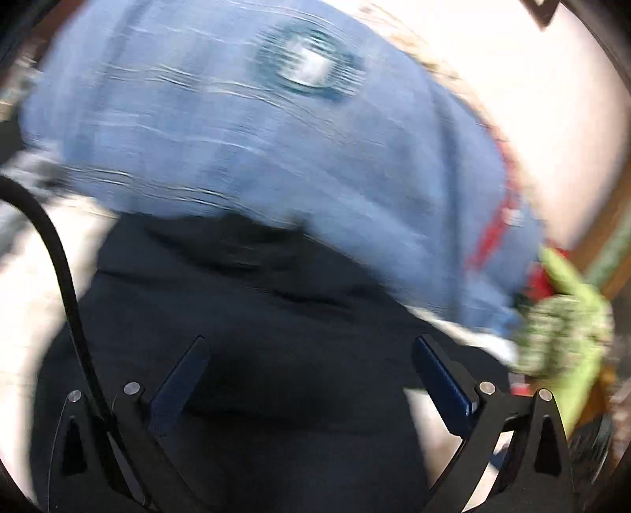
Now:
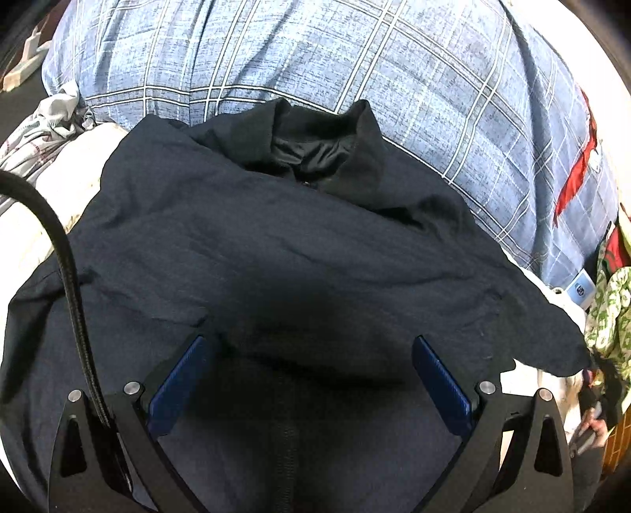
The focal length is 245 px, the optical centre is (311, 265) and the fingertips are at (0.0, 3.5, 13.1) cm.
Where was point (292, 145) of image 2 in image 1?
[238, 248]
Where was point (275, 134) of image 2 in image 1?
[224, 240]
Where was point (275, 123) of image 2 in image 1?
[225, 231]
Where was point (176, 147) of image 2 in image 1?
[152, 246]
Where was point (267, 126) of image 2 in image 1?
[219, 235]
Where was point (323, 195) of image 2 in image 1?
[264, 288]
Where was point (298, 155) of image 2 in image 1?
[243, 256]
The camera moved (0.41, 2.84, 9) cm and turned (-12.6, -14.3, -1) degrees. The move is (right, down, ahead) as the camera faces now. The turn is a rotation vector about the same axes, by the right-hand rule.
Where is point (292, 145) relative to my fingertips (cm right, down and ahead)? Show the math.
Same point in image 1: (238, 248)
Lens distortion: too large to triangulate
Depth by eye ~ 22.8 cm
Right of the camera ~ -2.0 cm
Down from the camera ~ -12.3 cm
Offset = (right, down, depth) - fingertips = (-2.0, -12.3, 22.8) - (0.0, 3.5, 13.1) = (-2.0, -15.8, 9.7) cm
Between the fingers? no
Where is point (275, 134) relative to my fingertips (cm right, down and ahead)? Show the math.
Same point in image 1: (224, 240)
Lens distortion: too large to triangulate
Depth by eye ~ 21.9 cm
Right of the camera ~ -3.7 cm
Down from the camera ~ -13.1 cm
Offset = (right, down, depth) - fingertips = (-3.7, -13.1, 21.9) - (0.0, 3.5, 13.1) = (-3.7, -16.6, 8.8) cm
Between the fingers? no
